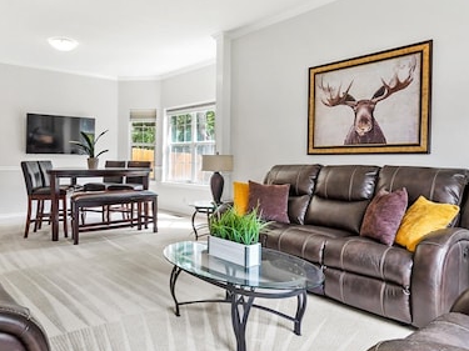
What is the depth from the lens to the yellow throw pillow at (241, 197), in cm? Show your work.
Opposite edges: (241, 181), (241, 214)
True size parallel to the image plane ≈ 35.2 cm
Apparent size = 214 − 181 = 33 px
Focal length ≈ 380 px
Depth = focal length × true size ÷ apparent size = 380 × 35.2 ÷ 33 = 405.3 cm
